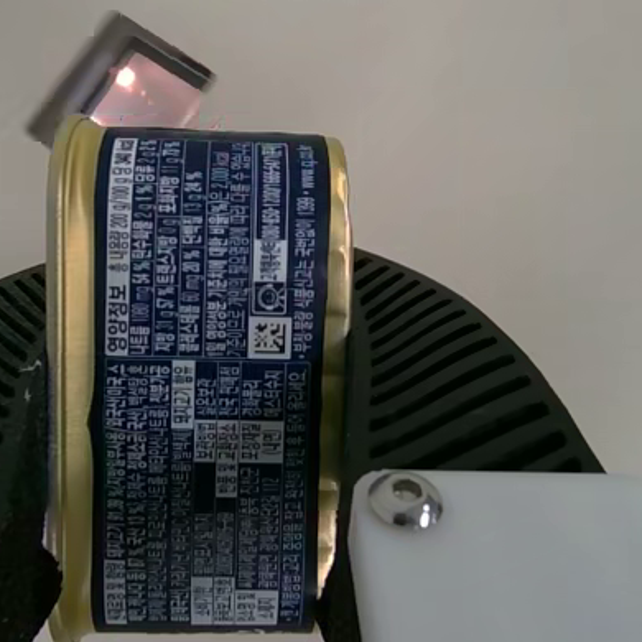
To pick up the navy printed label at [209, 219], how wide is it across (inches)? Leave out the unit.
1.4

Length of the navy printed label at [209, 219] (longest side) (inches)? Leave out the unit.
3.1

